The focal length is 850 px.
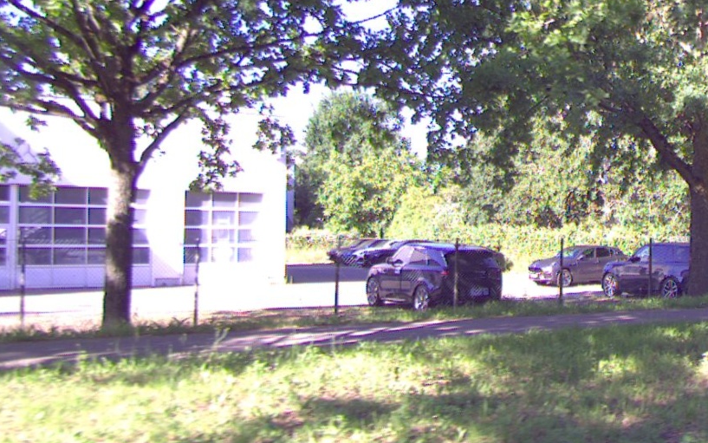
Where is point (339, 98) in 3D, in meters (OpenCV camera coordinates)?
(-1.03, -10.16, 75.64)

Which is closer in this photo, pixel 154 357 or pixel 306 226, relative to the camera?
pixel 154 357

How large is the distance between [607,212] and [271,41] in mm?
35270

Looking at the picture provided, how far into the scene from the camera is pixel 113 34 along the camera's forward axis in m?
14.4

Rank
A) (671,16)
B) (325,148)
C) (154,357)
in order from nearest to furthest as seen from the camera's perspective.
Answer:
(671,16), (154,357), (325,148)

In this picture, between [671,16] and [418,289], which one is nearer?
[671,16]

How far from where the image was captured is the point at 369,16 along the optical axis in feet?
46.2

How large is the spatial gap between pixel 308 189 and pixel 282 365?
2250 inches

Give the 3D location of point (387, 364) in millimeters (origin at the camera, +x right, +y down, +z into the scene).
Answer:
(343, 1339, 8468)

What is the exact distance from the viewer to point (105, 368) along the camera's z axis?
28.8ft

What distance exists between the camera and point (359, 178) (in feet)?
207

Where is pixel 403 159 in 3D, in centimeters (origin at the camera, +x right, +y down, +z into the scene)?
(384, -447, 6569)

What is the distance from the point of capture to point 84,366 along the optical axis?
29.2 ft

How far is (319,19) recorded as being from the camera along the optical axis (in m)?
14.7

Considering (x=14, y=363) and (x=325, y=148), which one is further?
(x=325, y=148)

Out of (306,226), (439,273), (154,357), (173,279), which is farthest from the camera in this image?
(306,226)

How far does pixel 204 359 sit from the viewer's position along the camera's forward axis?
9.18 m

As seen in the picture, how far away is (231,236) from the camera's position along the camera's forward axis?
114ft

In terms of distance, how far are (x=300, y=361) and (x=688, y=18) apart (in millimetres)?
5133

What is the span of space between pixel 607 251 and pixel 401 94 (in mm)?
9044

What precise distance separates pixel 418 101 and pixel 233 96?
123 inches

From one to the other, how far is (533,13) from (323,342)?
167 inches

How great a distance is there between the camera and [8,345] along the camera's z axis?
428 inches
